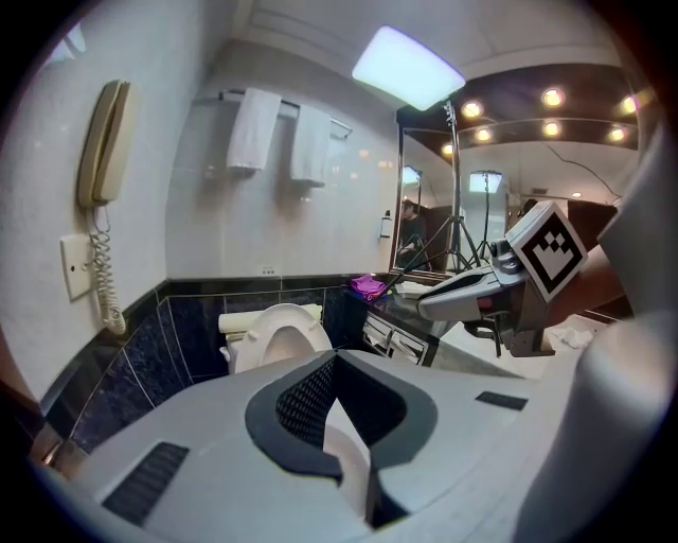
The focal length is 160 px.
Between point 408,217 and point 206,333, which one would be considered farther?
point 408,217

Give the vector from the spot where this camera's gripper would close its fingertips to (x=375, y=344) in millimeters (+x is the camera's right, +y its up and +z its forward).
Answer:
(170, -271, 533)

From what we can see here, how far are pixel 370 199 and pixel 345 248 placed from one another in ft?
1.04

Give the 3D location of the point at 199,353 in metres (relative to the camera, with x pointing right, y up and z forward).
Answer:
(-0.589, -0.370, 0.528)

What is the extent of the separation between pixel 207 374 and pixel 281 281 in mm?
590

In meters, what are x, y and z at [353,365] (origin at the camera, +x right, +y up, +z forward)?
(0.011, -0.056, 0.085)

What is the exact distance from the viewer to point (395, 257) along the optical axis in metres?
1.03

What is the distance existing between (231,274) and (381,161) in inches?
39.69

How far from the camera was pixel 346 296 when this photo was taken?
34.19 inches

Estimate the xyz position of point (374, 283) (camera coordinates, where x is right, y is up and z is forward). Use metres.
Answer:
(0.224, -0.081, 0.875)

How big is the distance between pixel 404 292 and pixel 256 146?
941mm

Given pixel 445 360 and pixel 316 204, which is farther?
pixel 316 204

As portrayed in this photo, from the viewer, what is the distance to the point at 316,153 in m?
0.55

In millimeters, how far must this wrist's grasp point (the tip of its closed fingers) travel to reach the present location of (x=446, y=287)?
179

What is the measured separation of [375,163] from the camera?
0.82 metres

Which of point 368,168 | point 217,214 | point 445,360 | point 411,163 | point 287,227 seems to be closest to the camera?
point 445,360

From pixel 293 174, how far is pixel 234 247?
14.15 inches

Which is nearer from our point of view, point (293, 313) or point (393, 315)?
point (293, 313)

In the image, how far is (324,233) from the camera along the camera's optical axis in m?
0.75

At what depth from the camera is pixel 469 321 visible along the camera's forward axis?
142mm

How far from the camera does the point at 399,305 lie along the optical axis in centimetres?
72.0

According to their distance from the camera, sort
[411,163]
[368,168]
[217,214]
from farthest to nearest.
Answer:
[411,163]
[368,168]
[217,214]

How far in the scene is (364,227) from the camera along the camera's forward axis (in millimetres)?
868

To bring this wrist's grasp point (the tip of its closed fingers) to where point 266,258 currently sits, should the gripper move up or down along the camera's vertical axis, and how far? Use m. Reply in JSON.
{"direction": "up", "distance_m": 0.098}

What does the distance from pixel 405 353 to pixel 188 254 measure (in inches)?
35.60

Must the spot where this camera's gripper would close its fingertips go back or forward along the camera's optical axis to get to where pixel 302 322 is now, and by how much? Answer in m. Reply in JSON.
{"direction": "forward", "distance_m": 0.423}

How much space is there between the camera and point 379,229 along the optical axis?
0.93 metres
